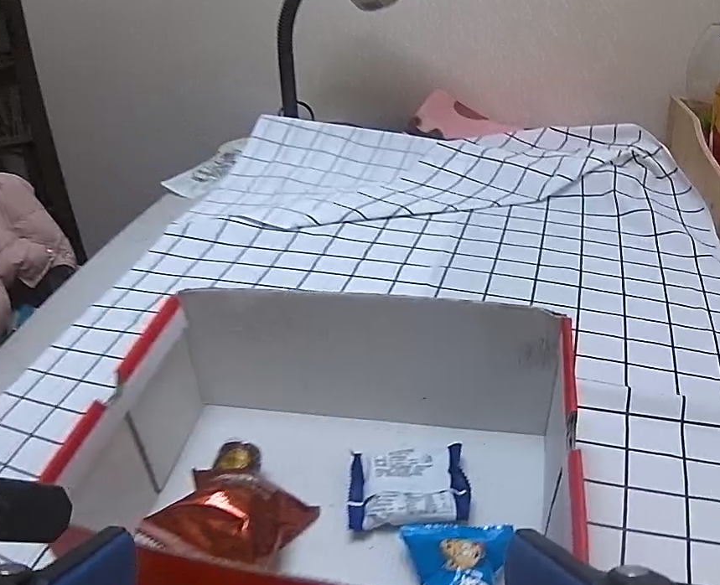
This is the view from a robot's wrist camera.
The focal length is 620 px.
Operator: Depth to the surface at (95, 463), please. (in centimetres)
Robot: 34.0
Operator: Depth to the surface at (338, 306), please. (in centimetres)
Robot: 43.1
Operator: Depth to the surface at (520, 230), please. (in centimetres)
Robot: 74.3
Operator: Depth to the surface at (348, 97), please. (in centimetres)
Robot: 112.2
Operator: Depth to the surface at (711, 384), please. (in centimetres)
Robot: 48.7
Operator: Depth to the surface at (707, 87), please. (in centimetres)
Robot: 85.1
